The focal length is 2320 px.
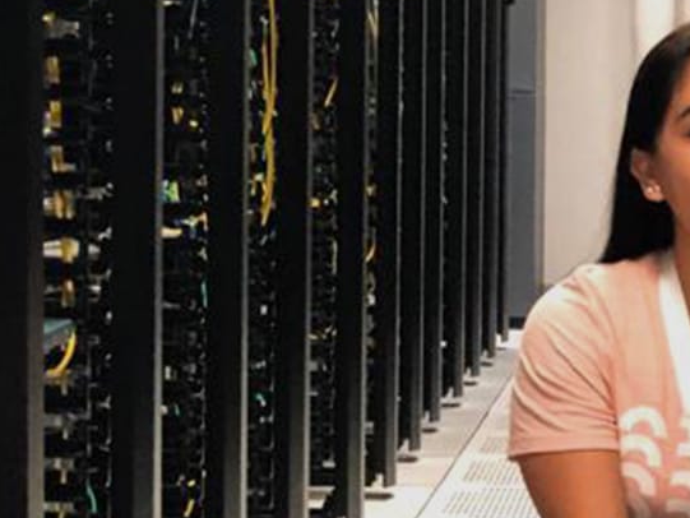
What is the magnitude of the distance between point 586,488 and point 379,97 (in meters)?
4.18

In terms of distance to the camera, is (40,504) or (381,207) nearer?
(40,504)

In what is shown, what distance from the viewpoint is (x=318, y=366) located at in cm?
605

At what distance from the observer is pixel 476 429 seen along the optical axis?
8254 mm

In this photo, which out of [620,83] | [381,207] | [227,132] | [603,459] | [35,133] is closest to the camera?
[603,459]

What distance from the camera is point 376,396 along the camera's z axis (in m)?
6.33

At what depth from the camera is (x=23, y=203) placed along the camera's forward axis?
9.61 ft

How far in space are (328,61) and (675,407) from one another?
11.7 feet

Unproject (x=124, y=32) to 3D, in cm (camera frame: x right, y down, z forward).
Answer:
(-34, -35, 363)

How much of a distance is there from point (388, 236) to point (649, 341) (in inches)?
163

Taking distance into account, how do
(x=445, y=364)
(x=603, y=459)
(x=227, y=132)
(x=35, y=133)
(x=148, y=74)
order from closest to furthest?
(x=603, y=459) < (x=35, y=133) < (x=148, y=74) < (x=227, y=132) < (x=445, y=364)

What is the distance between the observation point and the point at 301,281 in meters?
5.07

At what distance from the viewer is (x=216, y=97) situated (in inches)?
170

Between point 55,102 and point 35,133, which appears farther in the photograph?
point 55,102

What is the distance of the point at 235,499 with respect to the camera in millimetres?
4413

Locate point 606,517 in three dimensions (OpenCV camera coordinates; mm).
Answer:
(267, 264, 2367)

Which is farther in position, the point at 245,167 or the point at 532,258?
the point at 532,258

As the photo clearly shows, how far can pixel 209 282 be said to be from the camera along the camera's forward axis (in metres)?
4.40

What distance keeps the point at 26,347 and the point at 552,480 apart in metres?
0.83

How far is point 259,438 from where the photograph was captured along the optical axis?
5.26m

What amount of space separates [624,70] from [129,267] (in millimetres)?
9551

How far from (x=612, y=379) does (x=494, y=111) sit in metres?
7.83

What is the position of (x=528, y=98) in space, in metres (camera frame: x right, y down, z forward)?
(1.04, -0.91, 13.17)
